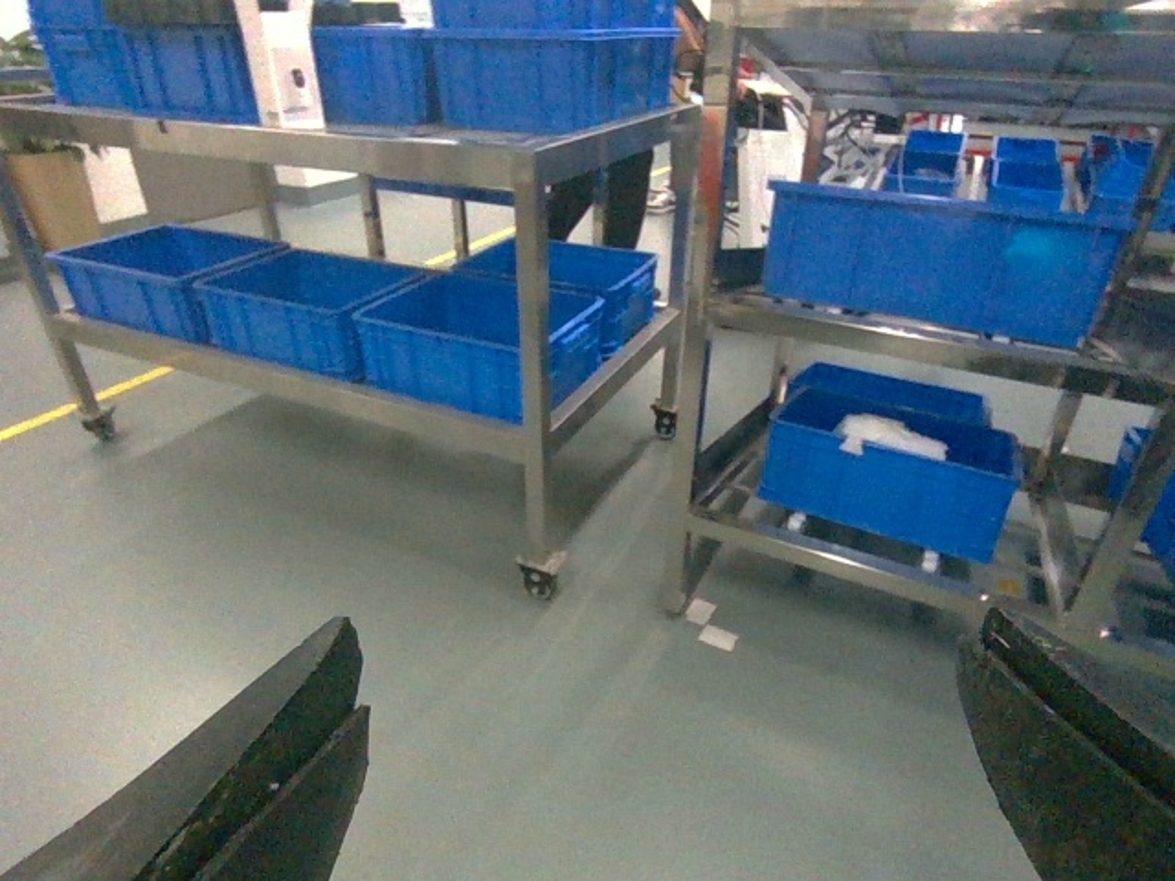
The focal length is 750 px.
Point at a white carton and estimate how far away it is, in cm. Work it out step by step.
Pixel: (279, 61)
Edge pixels: (249, 67), (315, 61)
Size in pixels = sqrt((315 - 249)^2 + (67 - 61)^2) = 66 px
Actual size: about 12.0 cm
Depth = focal length * actual size / size in pixels = 750 * 12.0 / 66 = 136.4 cm
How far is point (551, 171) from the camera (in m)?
1.139
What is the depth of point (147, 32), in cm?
155.5
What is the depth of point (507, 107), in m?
1.412
